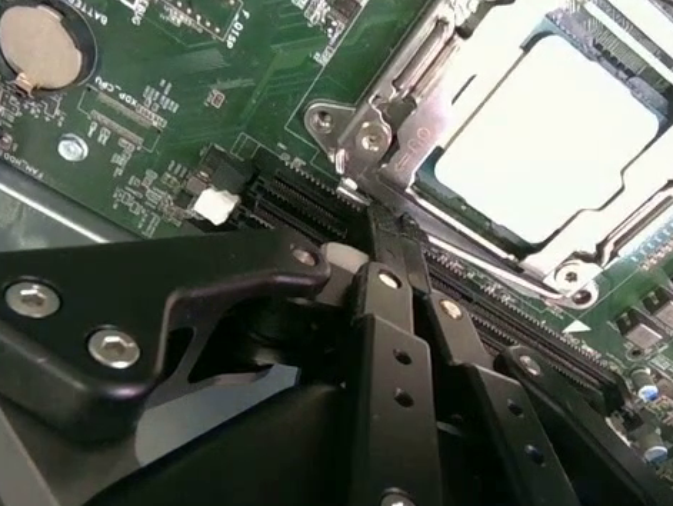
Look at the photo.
The depth gap between the surface at [623, 136] and the farther surface at [505, 326] is four centimetres.
Of the surface at [13, 177] and the surface at [489, 86], the one in front from the camera's view is the surface at [489, 86].
As for the surface at [629, 45] and the surface at [125, 247], the farther away is the surface at [629, 45].
distance from the surface at [505, 326] to the surface at [125, 247] is roughly twelve centimetres
